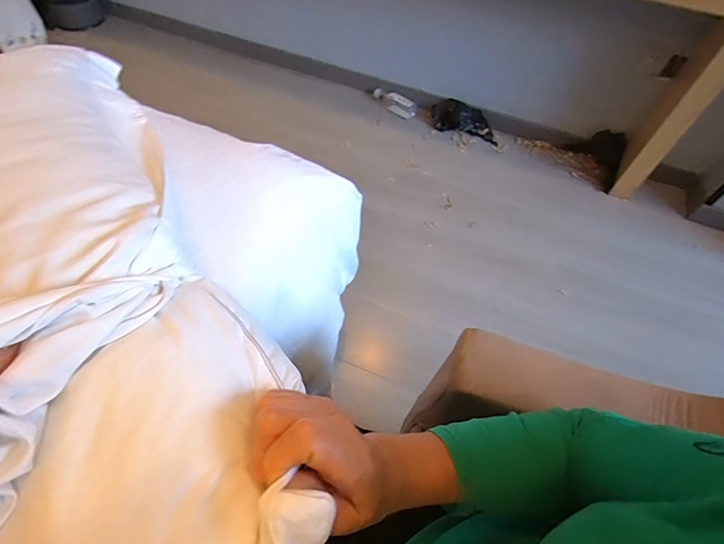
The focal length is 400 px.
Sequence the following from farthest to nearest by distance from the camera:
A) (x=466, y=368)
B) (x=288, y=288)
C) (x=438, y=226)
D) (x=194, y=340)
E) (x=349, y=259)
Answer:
(x=438, y=226), (x=349, y=259), (x=288, y=288), (x=466, y=368), (x=194, y=340)

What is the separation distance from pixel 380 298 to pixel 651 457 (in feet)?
3.02

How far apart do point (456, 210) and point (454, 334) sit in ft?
1.52

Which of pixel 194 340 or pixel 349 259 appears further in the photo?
pixel 349 259

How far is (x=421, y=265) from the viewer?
49.70 inches

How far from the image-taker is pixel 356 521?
24.7cm

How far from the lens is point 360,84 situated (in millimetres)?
1638

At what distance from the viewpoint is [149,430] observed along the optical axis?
0.24 m

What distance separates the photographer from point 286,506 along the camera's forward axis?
20.4 cm

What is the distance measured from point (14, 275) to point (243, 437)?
196 mm

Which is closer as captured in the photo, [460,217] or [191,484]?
[191,484]

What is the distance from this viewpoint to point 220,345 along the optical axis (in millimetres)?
295

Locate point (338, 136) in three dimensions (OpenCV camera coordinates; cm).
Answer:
(-8.8, -50.8, 148.7)

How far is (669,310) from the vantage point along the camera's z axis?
1.21 meters

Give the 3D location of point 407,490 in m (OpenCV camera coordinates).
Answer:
(0.034, 0.164, 0.300)

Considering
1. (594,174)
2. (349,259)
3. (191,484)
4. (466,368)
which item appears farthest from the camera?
(594,174)

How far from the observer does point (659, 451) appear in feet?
0.93

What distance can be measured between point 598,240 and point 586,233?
4.9 cm

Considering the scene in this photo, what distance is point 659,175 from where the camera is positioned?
1.43 m

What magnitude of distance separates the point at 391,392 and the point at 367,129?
1.00 metres

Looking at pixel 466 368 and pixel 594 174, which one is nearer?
pixel 466 368

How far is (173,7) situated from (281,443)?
214.6 centimetres

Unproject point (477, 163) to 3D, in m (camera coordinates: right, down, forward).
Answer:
(0.434, -0.410, 1.493)
